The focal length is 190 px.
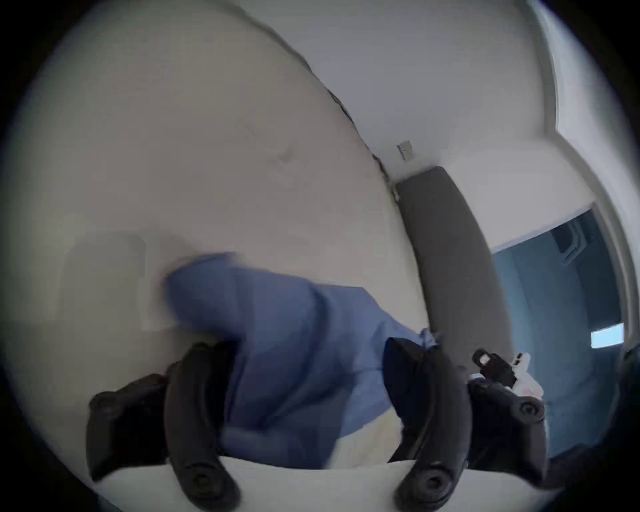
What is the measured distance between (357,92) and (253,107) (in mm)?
1138

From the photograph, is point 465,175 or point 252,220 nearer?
point 252,220

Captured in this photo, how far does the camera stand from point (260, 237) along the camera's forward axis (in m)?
0.138

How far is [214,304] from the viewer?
94mm

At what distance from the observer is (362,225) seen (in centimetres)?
40.2

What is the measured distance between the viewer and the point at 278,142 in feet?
0.653

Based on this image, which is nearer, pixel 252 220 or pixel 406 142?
pixel 252 220

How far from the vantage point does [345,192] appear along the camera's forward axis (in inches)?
14.45

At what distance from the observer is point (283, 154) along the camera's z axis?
0.656 feet

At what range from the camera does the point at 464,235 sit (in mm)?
971

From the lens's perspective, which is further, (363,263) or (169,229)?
(363,263)

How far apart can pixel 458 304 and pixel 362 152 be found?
961 mm

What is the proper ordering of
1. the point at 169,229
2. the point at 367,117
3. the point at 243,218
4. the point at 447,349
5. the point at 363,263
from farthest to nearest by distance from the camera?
the point at 367,117 > the point at 447,349 > the point at 363,263 > the point at 243,218 > the point at 169,229

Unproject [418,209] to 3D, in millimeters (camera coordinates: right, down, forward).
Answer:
(716, -344, 1245)

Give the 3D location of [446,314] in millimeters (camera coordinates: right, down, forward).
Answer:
(699, 321, 867)

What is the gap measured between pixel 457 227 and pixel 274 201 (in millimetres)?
1270

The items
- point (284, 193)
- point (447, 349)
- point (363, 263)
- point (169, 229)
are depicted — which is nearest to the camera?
point (169, 229)

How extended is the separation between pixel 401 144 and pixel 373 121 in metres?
0.289

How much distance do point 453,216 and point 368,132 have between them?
823 mm

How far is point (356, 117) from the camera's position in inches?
40.56

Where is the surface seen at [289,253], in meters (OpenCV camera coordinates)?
(-0.027, -0.003, 0.164)

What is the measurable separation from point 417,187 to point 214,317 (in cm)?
159.6

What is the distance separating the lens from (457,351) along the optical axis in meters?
0.747
